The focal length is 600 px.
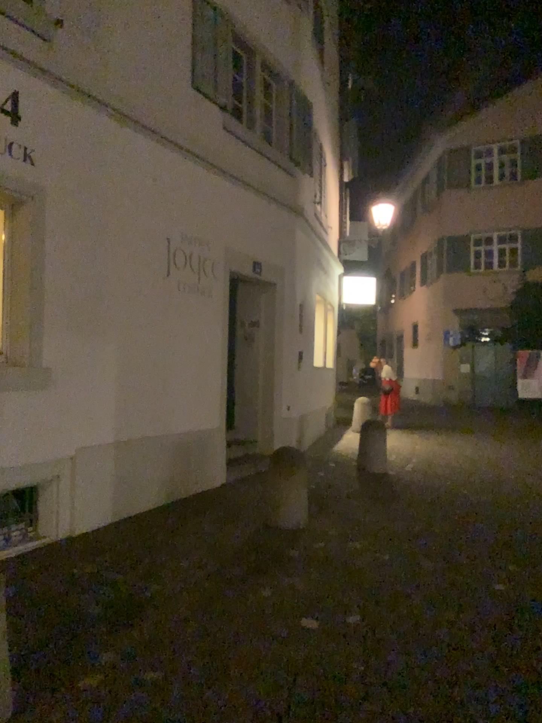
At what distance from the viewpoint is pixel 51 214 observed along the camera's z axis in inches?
179

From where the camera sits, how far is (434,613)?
3.61 meters

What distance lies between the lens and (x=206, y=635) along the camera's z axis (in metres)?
3.17

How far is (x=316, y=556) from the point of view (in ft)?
14.6

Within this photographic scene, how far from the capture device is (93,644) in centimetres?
306

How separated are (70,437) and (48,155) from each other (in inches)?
85.0

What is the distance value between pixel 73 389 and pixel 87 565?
1.34m

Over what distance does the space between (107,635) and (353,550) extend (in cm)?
209

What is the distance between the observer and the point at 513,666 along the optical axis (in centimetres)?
304

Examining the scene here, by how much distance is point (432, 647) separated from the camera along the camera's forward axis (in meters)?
3.20

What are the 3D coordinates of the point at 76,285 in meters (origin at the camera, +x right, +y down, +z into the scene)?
(-1.54, -0.54, 4.75)

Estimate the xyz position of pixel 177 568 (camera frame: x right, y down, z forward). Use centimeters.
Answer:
(-64, 148, 414)

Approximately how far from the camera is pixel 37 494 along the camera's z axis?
14.9 ft

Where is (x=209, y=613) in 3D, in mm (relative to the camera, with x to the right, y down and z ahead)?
(-351, 1490, 3439)

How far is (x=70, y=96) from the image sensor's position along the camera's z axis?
4.63 meters
